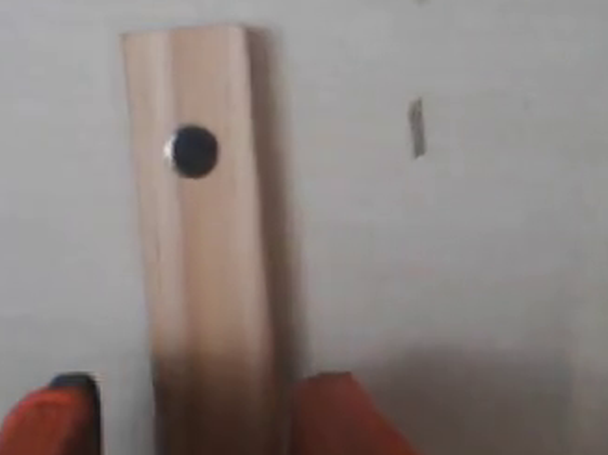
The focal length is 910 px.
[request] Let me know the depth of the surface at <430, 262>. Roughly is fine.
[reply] The surface at <430, 262> sits about 14 cm away.
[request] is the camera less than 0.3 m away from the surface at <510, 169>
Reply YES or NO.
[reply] YES
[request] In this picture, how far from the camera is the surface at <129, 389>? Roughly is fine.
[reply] Looks like 13 cm.
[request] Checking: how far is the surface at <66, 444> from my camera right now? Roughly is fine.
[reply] Somewhere near 9 cm.
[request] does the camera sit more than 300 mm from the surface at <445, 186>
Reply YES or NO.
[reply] NO
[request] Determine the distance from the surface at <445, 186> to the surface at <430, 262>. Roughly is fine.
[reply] Roughly 1 cm.
